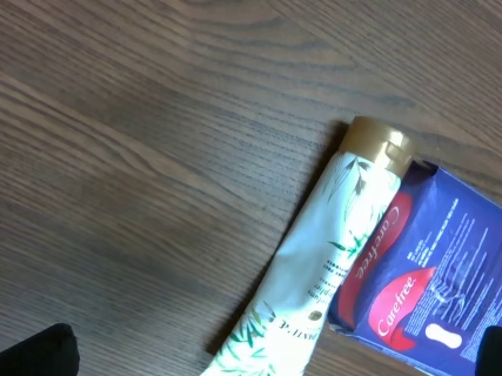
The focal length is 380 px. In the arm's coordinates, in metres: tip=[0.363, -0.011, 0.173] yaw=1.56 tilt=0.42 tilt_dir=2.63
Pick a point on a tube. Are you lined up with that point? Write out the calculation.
Tube: pixel (255, 368)
Where the gripper would land: (216, 237)
Error right in the picture: about 0.025 m
Error up in the picture: about -0.087 m
Picture right, in the arm's axes = (cos(yaw), sin(yaw)) = (cos(1.56), sin(1.56)) = (0.011, 1.000)
Picture up, in the arm's axes = (-sin(yaw), cos(yaw)) = (-1.000, 0.011)
Move = error right * picture right + error up * picture up = 0.025 * (0.011, 1.000) + (-0.087) * (-1.000, 0.011) = (0.087, 0.024) m
Goal = tip + move = (0.363, -0.011) + (0.087, 0.024) = (0.450, 0.013) m
Length of the move = sqrt(0.087^2 + 0.024^2) = 0.090 m
Lined up (within 0.02 m)? 0.090 >= 0.02, so no
